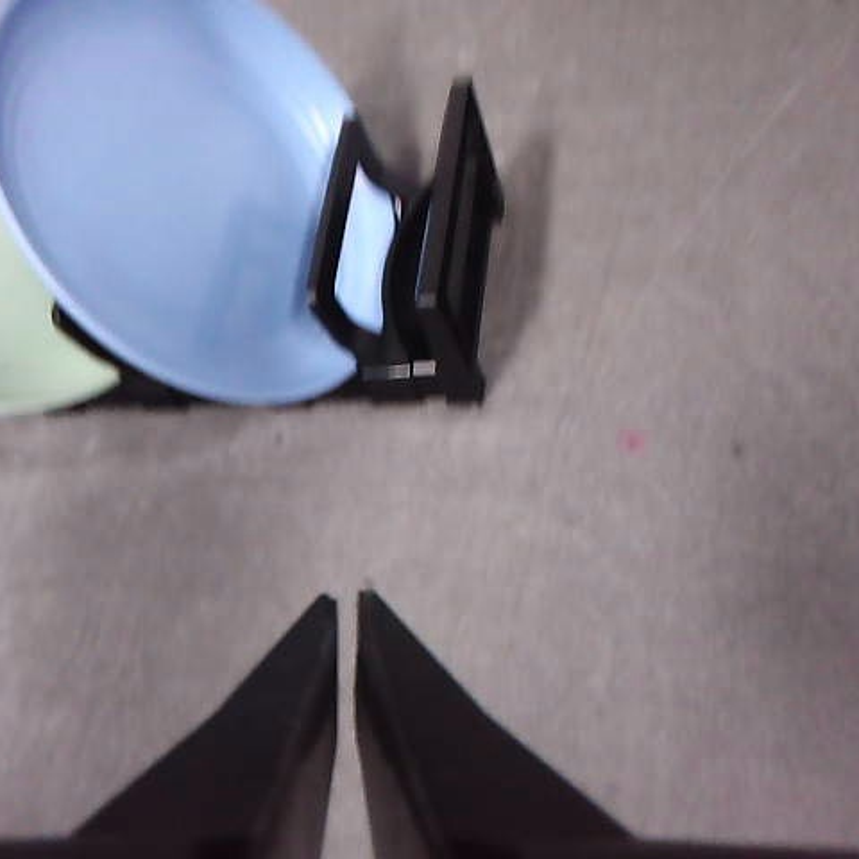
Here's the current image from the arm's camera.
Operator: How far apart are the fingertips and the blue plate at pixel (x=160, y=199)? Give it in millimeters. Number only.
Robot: 264
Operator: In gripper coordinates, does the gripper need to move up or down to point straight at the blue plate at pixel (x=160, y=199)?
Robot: up
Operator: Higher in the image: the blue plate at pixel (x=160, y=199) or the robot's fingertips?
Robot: the blue plate at pixel (x=160, y=199)
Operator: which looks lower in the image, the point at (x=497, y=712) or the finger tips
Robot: the point at (x=497, y=712)
